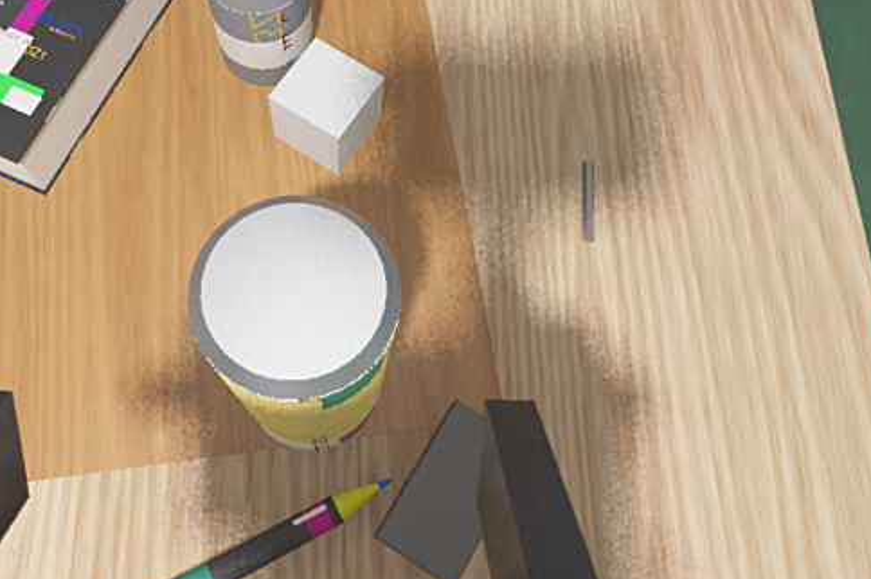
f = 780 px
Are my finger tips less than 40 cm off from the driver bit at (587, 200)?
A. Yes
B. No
A. Yes
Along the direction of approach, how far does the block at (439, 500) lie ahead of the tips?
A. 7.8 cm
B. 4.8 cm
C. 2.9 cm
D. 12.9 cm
D. 12.9 cm
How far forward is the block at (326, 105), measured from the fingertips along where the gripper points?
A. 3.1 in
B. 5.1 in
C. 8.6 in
C. 8.6 in
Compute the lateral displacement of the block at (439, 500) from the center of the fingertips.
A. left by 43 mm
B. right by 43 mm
B. right by 43 mm
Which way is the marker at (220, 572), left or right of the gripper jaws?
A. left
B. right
A. left
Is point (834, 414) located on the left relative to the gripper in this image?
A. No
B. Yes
A. No
